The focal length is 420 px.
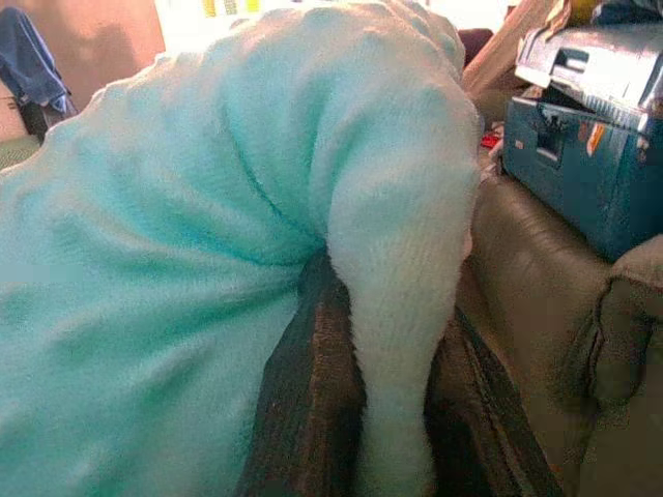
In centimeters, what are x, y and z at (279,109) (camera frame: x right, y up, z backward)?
(-1.1, 2.8, -8.7)

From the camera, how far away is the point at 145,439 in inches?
3.19

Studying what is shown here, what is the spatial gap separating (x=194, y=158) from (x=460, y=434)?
0.258 ft

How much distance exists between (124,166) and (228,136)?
3.0 cm

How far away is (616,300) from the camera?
0.499m

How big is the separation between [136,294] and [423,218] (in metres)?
0.067

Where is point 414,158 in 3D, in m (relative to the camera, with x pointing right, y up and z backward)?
(0.012, 0.013, -0.063)

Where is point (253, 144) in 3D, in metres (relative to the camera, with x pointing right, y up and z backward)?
(-0.018, 0.022, -0.093)

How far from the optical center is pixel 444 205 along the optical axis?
6.1 cm

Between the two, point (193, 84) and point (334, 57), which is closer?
point (334, 57)

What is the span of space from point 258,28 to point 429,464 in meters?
0.099

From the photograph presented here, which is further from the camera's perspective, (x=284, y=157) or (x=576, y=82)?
(x=576, y=82)

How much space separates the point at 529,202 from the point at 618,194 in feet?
1.066

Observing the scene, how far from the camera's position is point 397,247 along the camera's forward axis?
0.060 m

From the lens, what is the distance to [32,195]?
11.2 cm

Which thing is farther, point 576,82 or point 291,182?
point 576,82

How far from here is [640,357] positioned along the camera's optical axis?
0.494 meters

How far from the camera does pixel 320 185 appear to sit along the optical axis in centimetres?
8.0

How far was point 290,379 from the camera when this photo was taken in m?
0.062

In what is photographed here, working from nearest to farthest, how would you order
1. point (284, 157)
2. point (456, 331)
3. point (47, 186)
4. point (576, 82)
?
point (456, 331)
point (284, 157)
point (47, 186)
point (576, 82)

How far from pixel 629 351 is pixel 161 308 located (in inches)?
22.68

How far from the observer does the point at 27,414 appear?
8.0cm

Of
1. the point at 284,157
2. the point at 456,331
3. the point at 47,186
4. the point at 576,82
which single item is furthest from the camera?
the point at 576,82
